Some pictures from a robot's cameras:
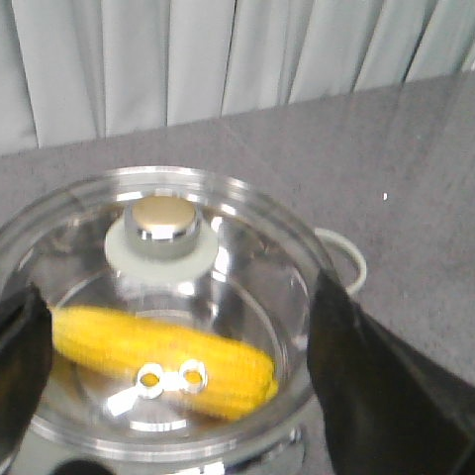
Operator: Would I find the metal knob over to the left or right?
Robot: left
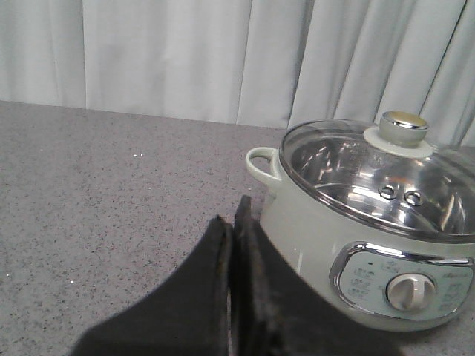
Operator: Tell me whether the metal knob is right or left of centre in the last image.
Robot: right
